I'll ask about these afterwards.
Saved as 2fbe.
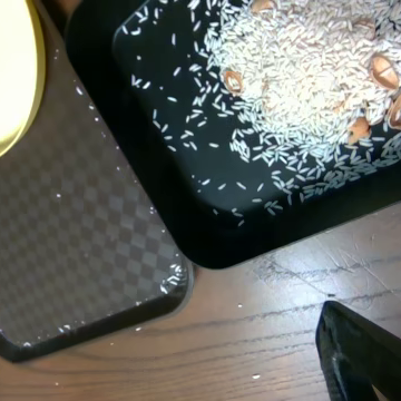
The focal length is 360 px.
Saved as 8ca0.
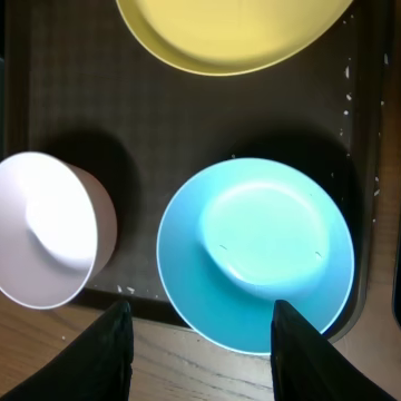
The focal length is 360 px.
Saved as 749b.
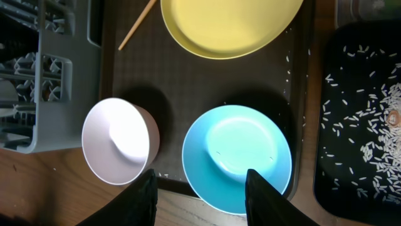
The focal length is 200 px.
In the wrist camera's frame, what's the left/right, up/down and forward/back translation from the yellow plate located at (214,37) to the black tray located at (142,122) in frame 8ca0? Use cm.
left: 5.6 cm, then down: 5.6 cm, then forward: 2.6 cm
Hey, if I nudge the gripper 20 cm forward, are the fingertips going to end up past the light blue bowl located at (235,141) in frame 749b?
yep
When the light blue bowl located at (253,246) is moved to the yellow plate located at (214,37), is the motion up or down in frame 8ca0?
up
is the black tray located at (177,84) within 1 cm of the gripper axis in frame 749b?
nope
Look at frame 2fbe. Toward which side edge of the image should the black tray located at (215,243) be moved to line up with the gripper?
left
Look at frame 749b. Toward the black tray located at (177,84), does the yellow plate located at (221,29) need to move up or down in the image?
down
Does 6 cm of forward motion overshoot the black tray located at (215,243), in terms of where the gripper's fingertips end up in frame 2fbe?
nope
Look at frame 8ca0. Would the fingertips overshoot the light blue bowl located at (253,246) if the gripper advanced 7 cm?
nope
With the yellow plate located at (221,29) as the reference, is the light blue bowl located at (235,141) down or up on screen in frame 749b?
down
